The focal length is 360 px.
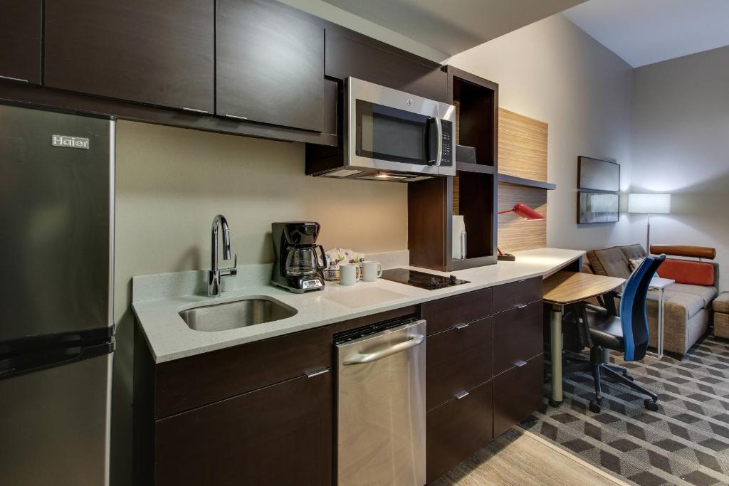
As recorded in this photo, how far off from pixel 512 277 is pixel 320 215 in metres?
1.10

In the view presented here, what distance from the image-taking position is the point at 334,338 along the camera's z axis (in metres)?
1.27

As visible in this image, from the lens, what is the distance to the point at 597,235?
4438mm

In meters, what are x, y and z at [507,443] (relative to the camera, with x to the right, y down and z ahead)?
(0.80, 1.11, 1.97)

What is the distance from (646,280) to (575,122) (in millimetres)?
2450

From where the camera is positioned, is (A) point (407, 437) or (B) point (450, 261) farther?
(B) point (450, 261)

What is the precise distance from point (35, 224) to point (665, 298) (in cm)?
452

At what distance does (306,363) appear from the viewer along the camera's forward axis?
46.4 inches

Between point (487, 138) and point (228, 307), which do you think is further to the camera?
point (487, 138)

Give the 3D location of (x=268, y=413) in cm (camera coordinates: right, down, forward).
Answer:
(-30, 52, 109)

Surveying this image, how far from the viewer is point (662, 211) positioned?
464 centimetres

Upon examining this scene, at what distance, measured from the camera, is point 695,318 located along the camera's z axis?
338 cm

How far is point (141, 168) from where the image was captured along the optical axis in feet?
4.67

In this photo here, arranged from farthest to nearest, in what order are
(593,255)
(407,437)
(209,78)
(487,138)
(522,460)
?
(593,255) > (487,138) > (522,460) > (407,437) > (209,78)

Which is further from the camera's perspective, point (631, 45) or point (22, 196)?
point (631, 45)

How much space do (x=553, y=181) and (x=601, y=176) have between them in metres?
1.24

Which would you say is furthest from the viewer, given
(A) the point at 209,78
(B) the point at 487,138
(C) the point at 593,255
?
(C) the point at 593,255

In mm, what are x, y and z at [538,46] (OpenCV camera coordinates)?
(1685, -1902, 3441)

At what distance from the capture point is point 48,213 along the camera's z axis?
864mm

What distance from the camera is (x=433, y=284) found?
5.79 feet

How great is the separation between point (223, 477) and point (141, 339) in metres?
0.52

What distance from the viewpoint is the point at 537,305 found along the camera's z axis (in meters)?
2.14

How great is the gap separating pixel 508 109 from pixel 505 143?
0.35 metres
